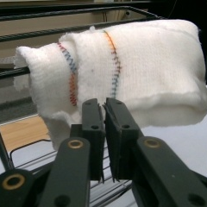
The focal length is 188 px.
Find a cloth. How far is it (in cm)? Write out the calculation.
Position in the image: (141, 65)
Endpoints: (31, 96), (204, 63)
Size in pixels = √((204 - 31)² + (96 - 63)²) = 176 px
Physical size ≈ 13.4 cm
Depth = focal length · physical size / size in pixels = 188 · 13.4 / 176 = 14.3 cm
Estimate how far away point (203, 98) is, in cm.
14.1
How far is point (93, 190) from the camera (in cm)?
32.1
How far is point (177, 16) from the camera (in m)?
1.308
